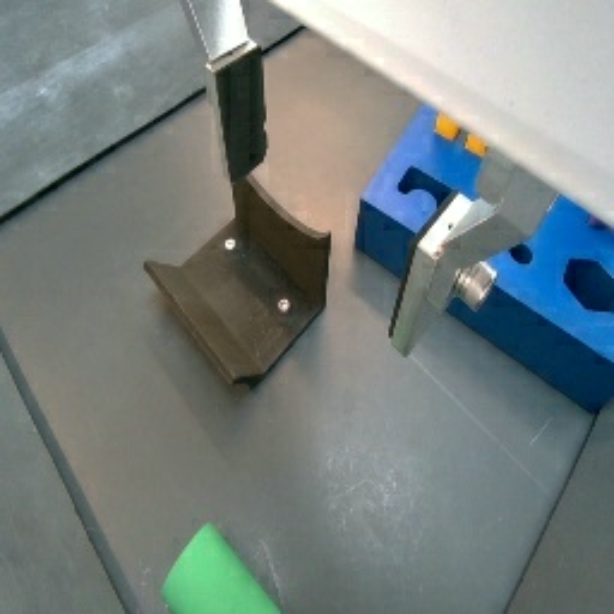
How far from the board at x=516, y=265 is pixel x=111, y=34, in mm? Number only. 466
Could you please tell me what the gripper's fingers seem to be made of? Metal with dark pads
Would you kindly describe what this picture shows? A two-fingered gripper is held above a grey surface with a dark curved holder fixed by two screws, a blue block with shaped holes, and part of a green rounded object.
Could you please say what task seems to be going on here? Robotic manipulation, possibly picking or placing parts
